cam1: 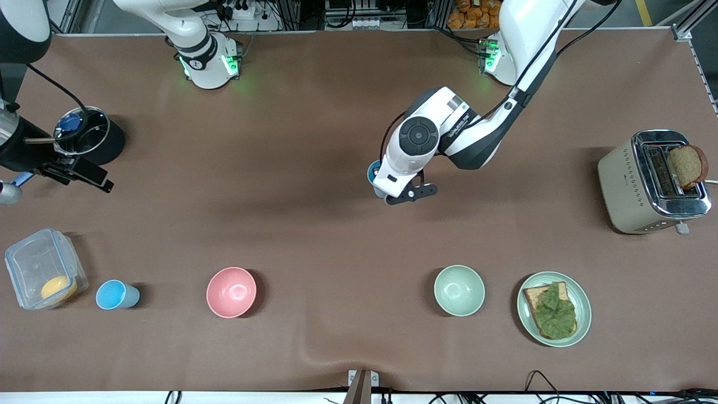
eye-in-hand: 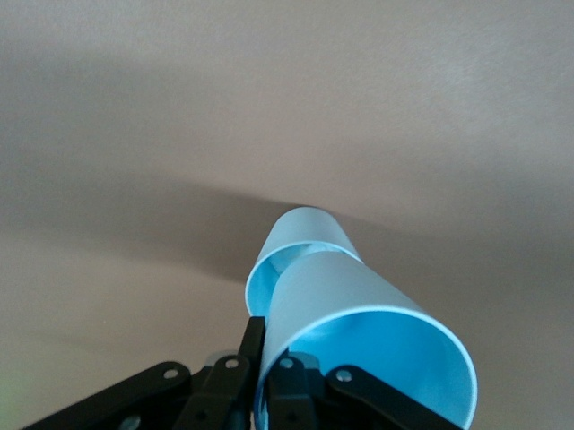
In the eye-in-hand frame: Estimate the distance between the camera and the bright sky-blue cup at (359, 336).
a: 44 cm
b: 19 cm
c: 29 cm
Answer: b
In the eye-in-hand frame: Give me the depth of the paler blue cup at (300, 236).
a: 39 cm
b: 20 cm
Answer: b
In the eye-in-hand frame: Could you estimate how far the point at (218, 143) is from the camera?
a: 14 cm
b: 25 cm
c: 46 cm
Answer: b
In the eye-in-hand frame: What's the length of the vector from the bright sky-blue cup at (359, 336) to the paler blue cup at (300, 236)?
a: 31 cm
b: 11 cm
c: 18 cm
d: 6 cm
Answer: d
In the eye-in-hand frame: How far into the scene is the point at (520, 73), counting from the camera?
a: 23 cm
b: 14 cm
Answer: a
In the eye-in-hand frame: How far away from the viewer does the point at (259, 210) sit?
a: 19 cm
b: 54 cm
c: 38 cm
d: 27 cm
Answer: d
